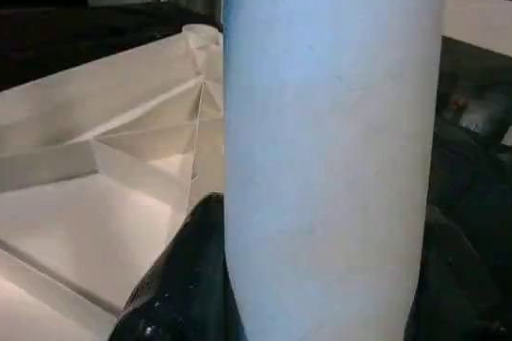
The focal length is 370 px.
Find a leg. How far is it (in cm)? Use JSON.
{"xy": [329, 165], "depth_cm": 6.5}
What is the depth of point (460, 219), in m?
0.37
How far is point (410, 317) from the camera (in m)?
0.08
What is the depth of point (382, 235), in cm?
6.9
